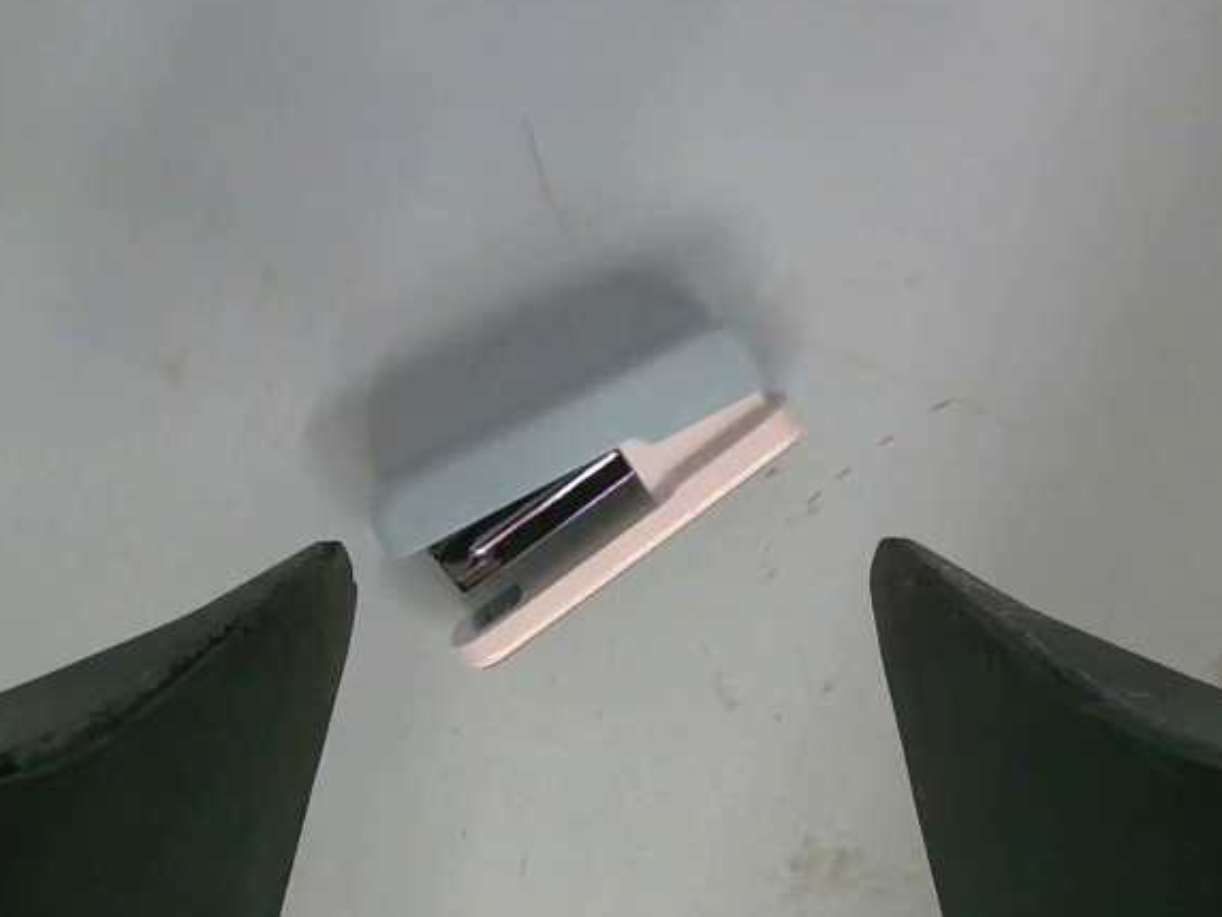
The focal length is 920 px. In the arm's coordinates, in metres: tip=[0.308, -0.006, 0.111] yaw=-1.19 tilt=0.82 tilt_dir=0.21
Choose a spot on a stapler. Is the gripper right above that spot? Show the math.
Stapler: pixel (635, 415)
Spot straight below the gripper: (558, 501)
Offset right in the image ≈ 0.019 m
Offset up in the image ≈ 0.020 m
Image right, in the arm's axes = (cos(yaw), sin(yaw)) = (cos(-1.19), sin(-1.19)) = (0.372, -0.928)
Image up, in the arm's axes = (-sin(yaw), cos(yaw)) = (0.928, 0.372)
Move = offset right × image right + offset up × image up = 0.019 × (0.372, -0.928) + 0.020 × (0.928, 0.372) = (0.026, -0.010) m
Goal = tip + move = (0.308, -0.006) + (0.026, -0.010) = (0.334, -0.016) m
Length of the move = √(0.026² + (-0.010)²) = 0.028 m
Lined up (within 0.02 m)? 0.028 ≥ 0.02, so no
